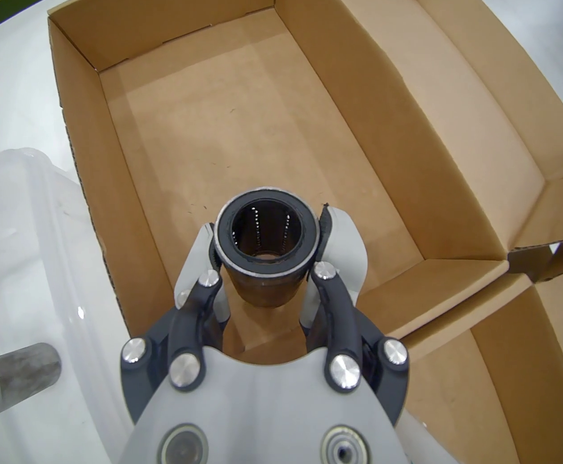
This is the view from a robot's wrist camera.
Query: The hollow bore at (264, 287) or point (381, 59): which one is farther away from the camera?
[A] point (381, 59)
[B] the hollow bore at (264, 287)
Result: A
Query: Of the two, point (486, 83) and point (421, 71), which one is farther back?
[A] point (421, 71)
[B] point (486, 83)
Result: B
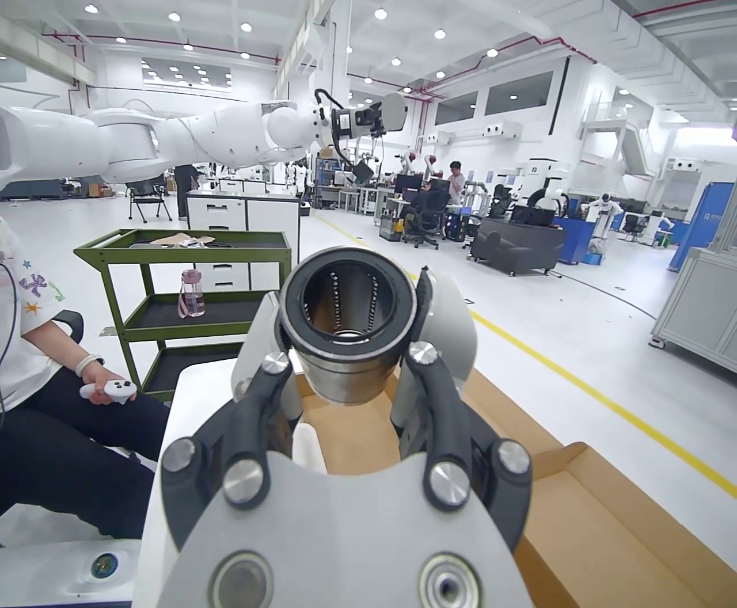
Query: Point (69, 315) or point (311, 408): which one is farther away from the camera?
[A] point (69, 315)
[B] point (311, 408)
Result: A
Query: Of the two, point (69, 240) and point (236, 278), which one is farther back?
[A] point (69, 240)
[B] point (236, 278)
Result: A
